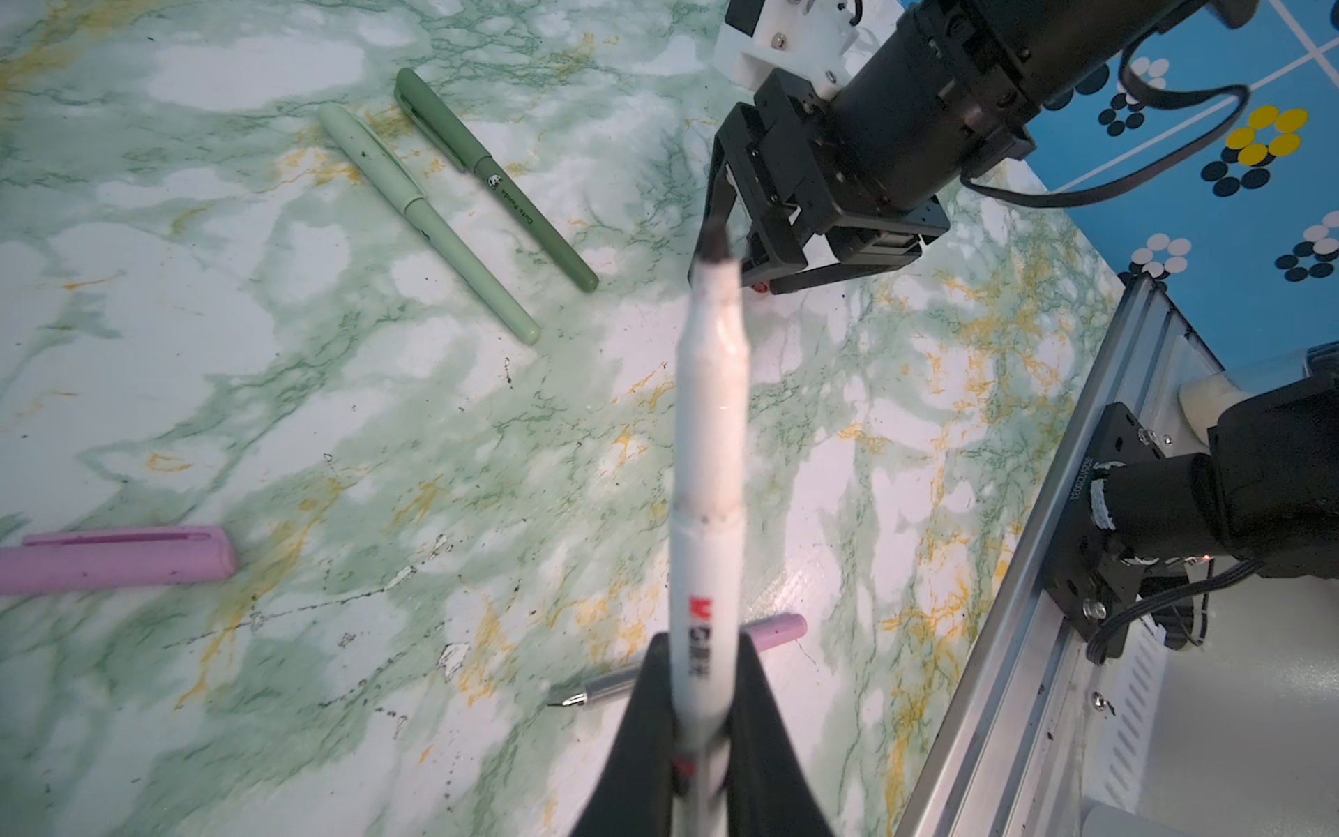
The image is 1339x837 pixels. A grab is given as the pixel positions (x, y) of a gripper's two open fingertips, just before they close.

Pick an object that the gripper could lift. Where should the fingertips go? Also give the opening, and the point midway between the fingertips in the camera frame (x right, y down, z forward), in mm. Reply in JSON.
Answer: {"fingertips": [[400, 251], [463, 217]], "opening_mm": 33, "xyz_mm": [-128, -69, 225]}

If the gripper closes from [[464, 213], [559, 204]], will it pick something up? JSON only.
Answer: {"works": true}

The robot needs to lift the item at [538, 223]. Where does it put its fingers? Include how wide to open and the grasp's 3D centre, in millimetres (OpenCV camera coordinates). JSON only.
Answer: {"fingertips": [[473, 205], [524, 177]], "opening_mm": 32, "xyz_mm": [-105, -96, 245]}

